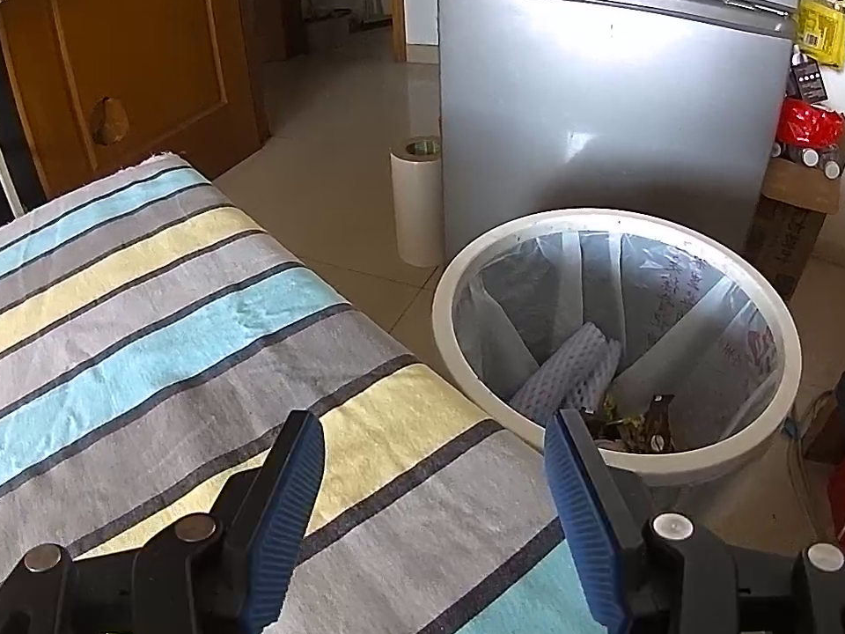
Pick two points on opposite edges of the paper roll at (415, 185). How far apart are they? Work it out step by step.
Physical size ≈ 27.3 cm
Opposite edges: (414, 137), (419, 266)
Size in the image = sqrt((419 - 414)^2 + (266 - 137)^2) = 129 px
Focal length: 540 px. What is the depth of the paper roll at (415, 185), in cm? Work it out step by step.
Distance = focal length * physical size / size in the image = 540 * 27.3 / 129 = 114.3 cm
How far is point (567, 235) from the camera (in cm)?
42.2
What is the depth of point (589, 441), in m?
0.102
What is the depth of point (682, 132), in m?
0.636
